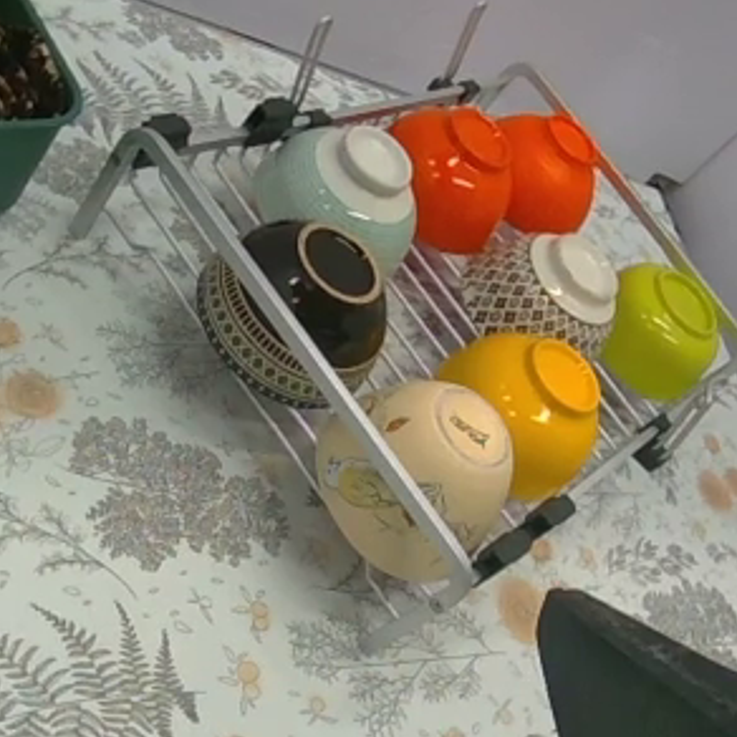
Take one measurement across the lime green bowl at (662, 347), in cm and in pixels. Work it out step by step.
Physical size ~ 9.7 cm
Edges: (648, 398), (679, 273)
Apparent size = sqrt((679 - 648)**2 + (398 - 273)**2) = 129 px
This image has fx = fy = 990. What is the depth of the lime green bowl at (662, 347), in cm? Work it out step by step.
Depth = focal length * physical size / apparent size = 990 * 9.7 / 129 = 74.4 cm
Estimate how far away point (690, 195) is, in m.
1.04
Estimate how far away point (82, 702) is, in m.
0.46
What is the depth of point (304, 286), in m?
0.51
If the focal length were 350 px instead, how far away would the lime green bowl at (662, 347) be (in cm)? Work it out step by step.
Depth = focal length * physical size / apparent size = 350 * 9.7 / 129 = 26.3 cm
